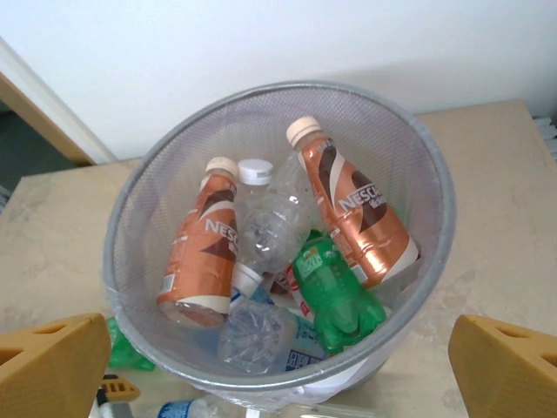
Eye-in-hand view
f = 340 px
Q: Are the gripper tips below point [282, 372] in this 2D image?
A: No.
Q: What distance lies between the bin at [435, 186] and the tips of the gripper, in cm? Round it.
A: Around 18 centimeters, I'd say.
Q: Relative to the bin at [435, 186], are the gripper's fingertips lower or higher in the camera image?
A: In the camera image, the gripper's fingertips appear lower than the bin at [435, 186].
